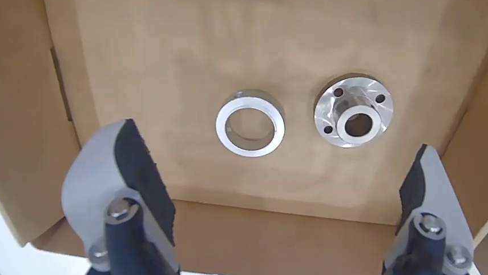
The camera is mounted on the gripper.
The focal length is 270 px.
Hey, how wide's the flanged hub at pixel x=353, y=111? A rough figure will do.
2 inches
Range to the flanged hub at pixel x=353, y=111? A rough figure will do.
7 inches
